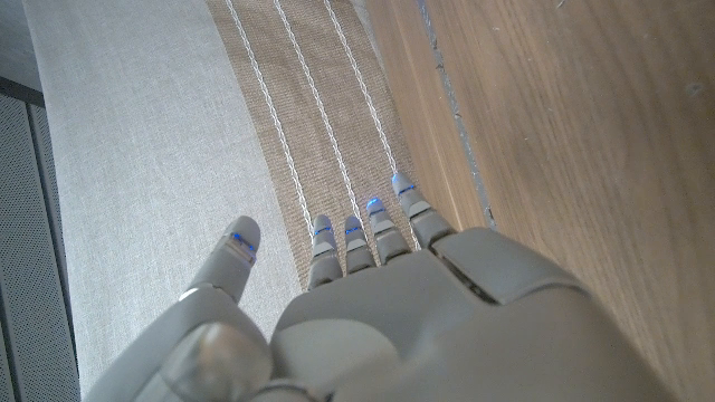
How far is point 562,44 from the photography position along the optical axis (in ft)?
0.471

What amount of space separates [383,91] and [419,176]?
0.204m

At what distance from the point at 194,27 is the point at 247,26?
13.0cm

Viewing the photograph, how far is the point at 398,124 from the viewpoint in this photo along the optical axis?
556 millimetres

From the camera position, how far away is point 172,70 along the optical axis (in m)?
0.594

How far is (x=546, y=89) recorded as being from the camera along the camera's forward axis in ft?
0.532

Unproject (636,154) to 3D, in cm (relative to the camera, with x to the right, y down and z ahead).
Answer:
(13.8, -2.3, 12.2)

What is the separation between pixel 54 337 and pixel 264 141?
3.539 ft

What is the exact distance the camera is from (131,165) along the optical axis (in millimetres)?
571

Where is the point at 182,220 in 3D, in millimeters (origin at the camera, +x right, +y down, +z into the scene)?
(-372, 28, 550)

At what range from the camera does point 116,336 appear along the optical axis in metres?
0.521

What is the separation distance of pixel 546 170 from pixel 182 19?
2.634 ft

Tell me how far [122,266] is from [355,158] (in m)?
0.551

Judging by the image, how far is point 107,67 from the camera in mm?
603

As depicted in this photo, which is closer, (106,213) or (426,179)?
(426,179)

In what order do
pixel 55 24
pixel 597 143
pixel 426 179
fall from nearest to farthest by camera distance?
pixel 597 143
pixel 426 179
pixel 55 24

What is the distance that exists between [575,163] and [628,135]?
3.3cm

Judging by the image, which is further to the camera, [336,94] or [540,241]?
[336,94]

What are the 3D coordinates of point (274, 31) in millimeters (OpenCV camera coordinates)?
(-185, -382, 594)

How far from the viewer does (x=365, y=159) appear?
54.9cm

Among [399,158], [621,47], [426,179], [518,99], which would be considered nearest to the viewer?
[621,47]

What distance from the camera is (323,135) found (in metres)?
0.559

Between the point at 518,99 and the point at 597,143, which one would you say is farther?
the point at 518,99
